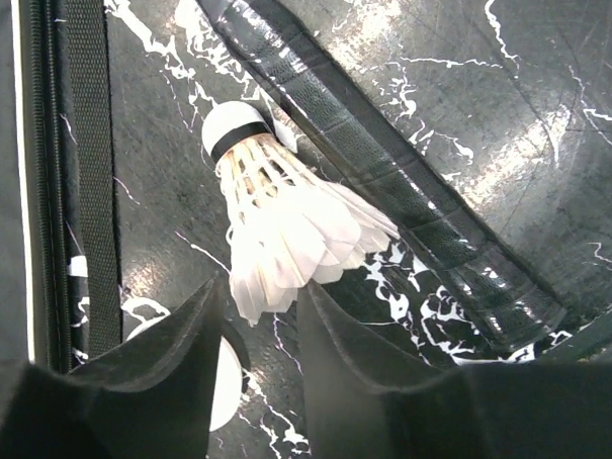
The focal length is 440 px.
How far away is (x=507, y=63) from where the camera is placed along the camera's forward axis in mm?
167

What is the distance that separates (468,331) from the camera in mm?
194

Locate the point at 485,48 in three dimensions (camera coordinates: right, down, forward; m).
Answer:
(0.065, -0.067, 0.167)

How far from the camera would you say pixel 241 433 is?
0.23 meters

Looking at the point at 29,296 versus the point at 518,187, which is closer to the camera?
the point at 518,187

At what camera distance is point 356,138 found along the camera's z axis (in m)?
0.16

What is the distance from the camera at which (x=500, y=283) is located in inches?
6.31

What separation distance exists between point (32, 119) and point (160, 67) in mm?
67

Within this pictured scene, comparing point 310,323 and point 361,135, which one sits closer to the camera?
point 310,323

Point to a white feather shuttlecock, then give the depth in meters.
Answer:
(280, 218), 0.145 meters

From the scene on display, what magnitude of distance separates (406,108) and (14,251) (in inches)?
7.79

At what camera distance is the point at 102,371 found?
0.07m

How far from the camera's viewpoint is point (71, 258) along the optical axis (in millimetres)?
219

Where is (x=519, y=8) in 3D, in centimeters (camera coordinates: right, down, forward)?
(7.6, -7.9, 16.3)

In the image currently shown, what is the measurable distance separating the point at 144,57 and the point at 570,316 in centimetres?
21.0

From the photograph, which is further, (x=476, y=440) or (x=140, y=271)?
(x=140, y=271)

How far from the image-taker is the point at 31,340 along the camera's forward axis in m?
0.22

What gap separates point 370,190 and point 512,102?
6.4cm
